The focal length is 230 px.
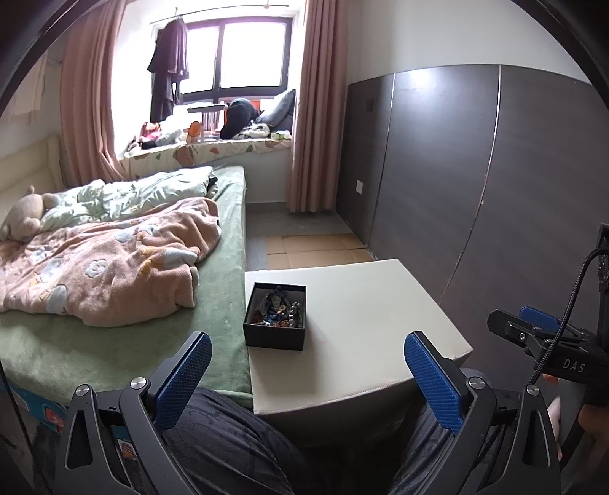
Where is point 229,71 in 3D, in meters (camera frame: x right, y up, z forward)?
(-0.888, 2.238, 1.907)

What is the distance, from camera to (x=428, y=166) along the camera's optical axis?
899 mm

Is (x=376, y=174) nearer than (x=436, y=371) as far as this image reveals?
No

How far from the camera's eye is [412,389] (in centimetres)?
36.1

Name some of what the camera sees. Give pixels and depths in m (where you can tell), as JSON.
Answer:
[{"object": "small open black box", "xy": [275, 335], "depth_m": 0.375}, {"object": "bed", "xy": [224, 305], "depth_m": 0.483}, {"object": "stuffed toy", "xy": [25, 217]}, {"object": "pink blanket", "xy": [106, 262], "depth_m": 0.435}, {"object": "white table", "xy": [362, 305], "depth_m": 0.507}, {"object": "dark panelled wall", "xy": [494, 183], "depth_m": 0.573}]

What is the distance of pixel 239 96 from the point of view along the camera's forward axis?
6.941ft

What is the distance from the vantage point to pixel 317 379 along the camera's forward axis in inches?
13.74

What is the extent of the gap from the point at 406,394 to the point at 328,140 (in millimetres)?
1799

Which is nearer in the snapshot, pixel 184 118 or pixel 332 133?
pixel 332 133

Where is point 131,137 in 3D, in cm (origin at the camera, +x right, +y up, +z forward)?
(-176.8, 129.0, 161.1)

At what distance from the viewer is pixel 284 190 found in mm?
1973

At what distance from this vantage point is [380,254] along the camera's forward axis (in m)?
1.425

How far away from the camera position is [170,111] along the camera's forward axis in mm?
1664

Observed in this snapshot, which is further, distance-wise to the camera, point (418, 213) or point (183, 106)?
point (183, 106)

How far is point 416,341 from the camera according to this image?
0.322 feet

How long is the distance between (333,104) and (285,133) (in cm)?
46.9

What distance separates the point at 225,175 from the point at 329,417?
1474 millimetres

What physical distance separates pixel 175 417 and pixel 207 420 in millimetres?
169
